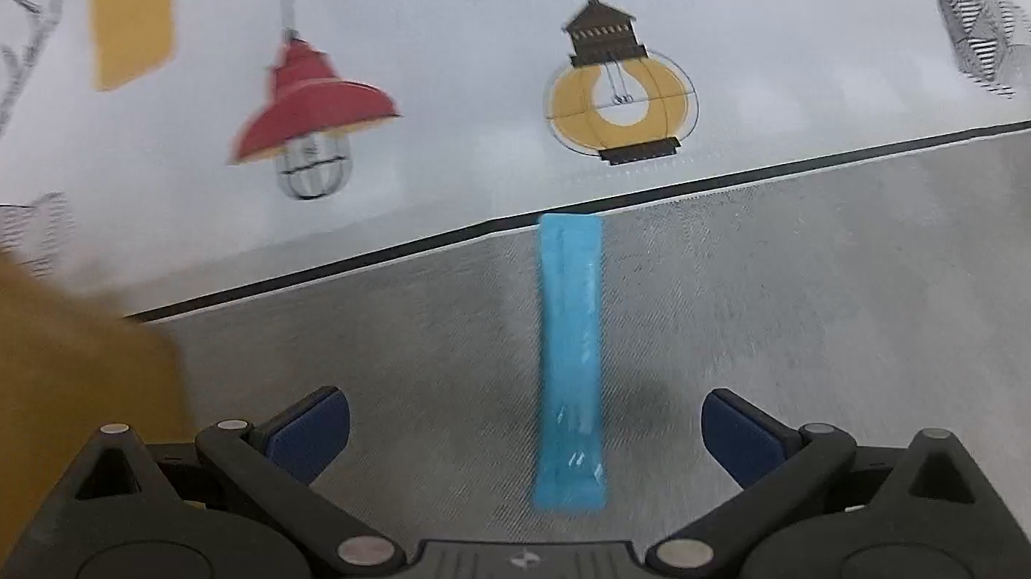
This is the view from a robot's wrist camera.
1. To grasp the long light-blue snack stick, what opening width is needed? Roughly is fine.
Approx. 22 millimeters
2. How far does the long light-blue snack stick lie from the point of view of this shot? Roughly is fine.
Approx. 186 millimeters
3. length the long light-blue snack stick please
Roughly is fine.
Approx. 109 millimeters
